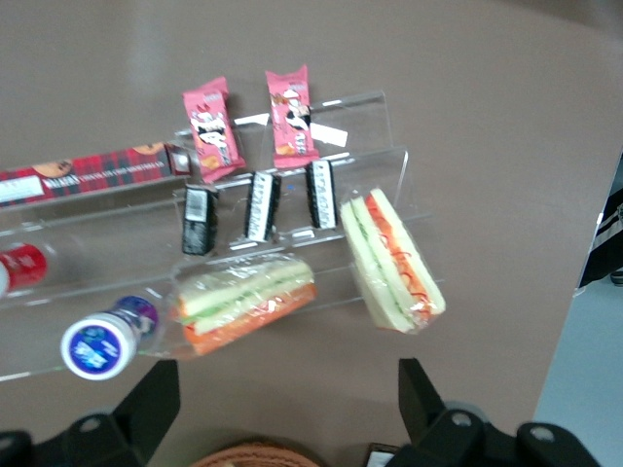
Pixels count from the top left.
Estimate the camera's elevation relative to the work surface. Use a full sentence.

The lens's height over the work surface is 54.7 centimetres.

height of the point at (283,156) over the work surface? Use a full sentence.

The point at (283,156) is 5.6 centimetres above the work surface.

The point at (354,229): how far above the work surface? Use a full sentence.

The point at (354,229) is 18.0 centimetres above the work surface.

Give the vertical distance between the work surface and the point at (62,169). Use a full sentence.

Measured up from the work surface, the point at (62,169) is at 11.3 centimetres.

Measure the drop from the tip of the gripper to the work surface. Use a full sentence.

The tool tip's height over the work surface is 39.8 centimetres.

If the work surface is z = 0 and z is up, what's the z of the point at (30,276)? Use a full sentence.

The point at (30,276) is 11.5 centimetres above the work surface.

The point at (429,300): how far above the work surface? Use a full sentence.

Relative to the work surface, the height of the point at (429,300) is 25.0 centimetres.

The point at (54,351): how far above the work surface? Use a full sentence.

The point at (54,351) is 0.0 centimetres above the work surface.

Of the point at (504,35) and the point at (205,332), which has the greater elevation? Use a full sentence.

Of the point at (504,35) and the point at (205,332), the point at (205,332) is higher.

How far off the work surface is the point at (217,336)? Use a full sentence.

The point at (217,336) is 24.0 centimetres above the work surface.

